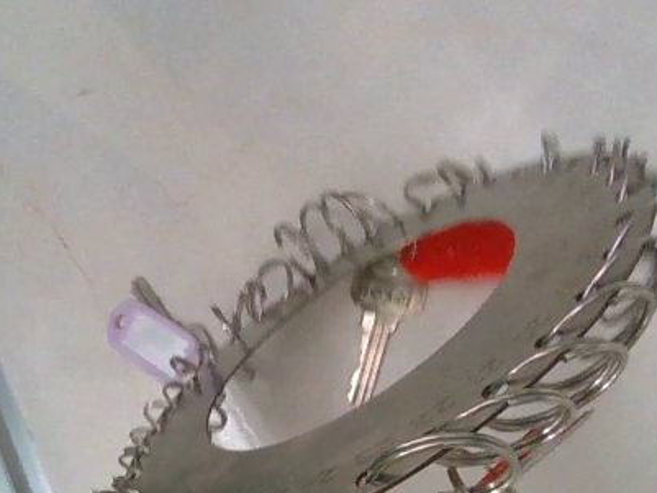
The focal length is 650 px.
How broad is the pale lilac key tag in inches?

0.8 inches wide.

Which is farther away in this picture, the small silver metal key at (387, 292) or the pale lilac key tag?

The pale lilac key tag.

Please report the distance between the lens and the red key at (467, 251). Use inches.

It's about 7.6 inches away.

